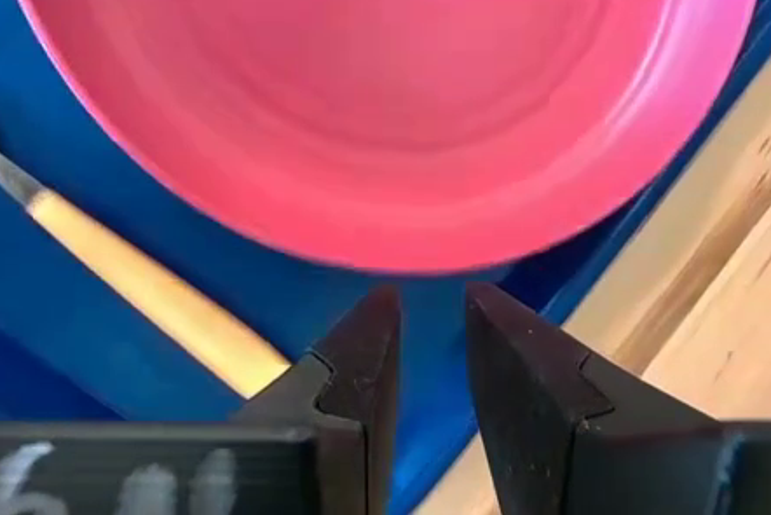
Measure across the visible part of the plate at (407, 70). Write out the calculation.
True span ≈ 20.4 cm
Edges: (67, 81), (723, 81)
Span in the image = 723 - 67 = 656 px
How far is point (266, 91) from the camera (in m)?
0.188
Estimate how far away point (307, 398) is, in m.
0.062
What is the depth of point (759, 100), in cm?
25.2
